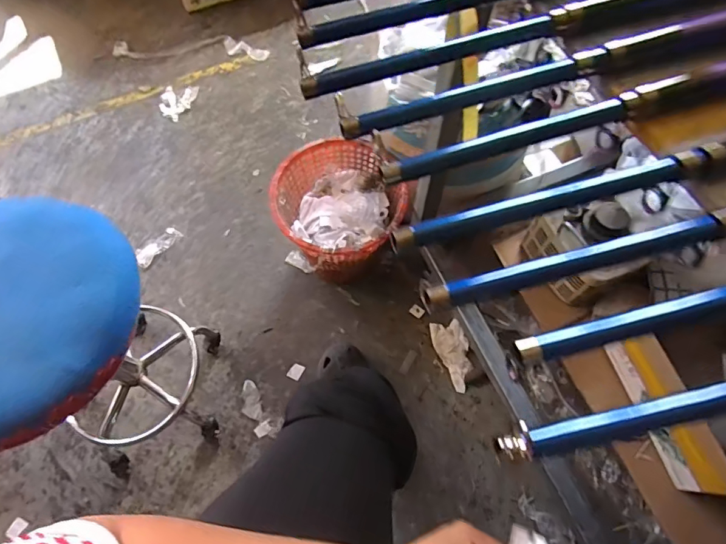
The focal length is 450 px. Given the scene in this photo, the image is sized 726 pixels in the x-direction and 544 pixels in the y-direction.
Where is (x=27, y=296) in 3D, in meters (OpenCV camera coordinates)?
(-0.426, 0.031, 0.552)

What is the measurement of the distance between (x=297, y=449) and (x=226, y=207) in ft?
2.880

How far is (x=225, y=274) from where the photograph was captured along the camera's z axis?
1170mm

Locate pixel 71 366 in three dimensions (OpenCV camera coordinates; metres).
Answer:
(-0.360, 0.117, 0.541)

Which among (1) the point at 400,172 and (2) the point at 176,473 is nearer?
(1) the point at 400,172

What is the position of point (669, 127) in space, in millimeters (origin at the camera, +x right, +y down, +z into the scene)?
(203, -96, 313)

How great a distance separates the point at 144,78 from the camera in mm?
1453

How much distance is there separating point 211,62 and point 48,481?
4.181 feet

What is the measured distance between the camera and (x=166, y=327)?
1.110 meters

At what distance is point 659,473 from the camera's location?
0.848 metres

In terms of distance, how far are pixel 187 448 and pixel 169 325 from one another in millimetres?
302

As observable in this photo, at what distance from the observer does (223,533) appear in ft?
1.045

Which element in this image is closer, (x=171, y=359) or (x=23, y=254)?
(x=23, y=254)

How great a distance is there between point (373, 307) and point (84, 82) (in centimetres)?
122.7

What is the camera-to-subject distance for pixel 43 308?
0.551m

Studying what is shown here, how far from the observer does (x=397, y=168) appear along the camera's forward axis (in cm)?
28.4

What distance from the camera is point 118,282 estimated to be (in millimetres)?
582

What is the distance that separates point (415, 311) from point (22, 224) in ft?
2.641

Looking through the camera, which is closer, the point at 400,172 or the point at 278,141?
the point at 400,172

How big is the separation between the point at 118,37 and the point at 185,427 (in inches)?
52.59

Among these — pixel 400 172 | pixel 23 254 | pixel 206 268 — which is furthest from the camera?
pixel 206 268

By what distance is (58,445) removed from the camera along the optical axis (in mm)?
984

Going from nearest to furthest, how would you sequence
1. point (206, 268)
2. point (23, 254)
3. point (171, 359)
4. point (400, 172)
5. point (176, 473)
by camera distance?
1. point (400, 172)
2. point (23, 254)
3. point (176, 473)
4. point (171, 359)
5. point (206, 268)
